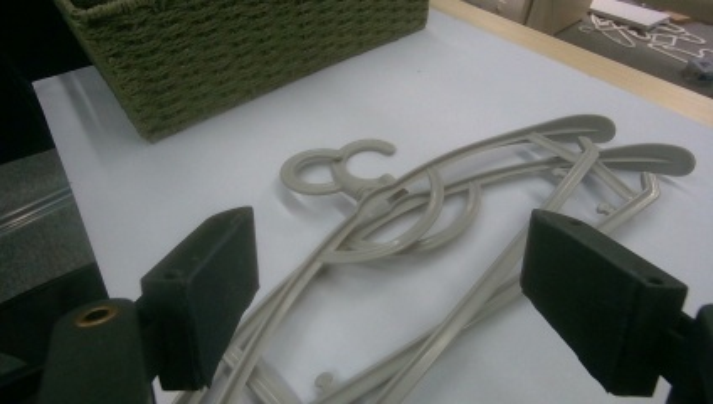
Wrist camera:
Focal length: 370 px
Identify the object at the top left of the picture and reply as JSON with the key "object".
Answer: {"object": "green woven basket"}
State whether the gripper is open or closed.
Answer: The gripper is open.
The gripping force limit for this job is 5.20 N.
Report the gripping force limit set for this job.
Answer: The gripping force limit is 5.20 N.
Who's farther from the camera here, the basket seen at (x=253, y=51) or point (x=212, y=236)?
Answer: the basket seen at (x=253, y=51)
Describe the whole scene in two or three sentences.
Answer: Grey plastic hangers lie overlapping on a white surface, with a green woven basket behind them. Two black gripper fingers reach in from the left and right sides of the view. More pale hangers appear to be lying on the floor in the background at the top right.
